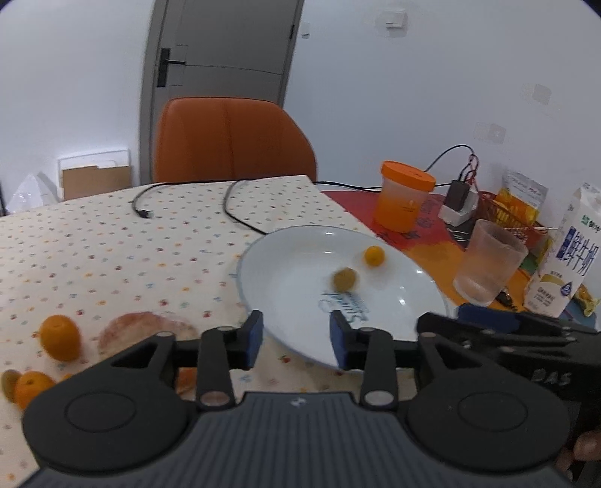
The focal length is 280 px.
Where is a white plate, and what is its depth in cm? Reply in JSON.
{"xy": [293, 270], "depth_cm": 30.4}
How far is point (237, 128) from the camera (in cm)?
65.8
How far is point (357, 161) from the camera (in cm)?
117.8
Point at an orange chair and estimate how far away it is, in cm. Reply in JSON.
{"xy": [233, 143], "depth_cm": 66.3}
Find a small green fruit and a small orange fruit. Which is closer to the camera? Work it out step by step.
Small green fruit: pixel (344, 280), depth ≈ 28.8 cm
Small orange fruit: pixel (374, 255), depth ≈ 32.3 cm
Compare the depths: 28.8 < 32.3
Closer to the camera: small green fruit
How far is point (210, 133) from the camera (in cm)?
59.1
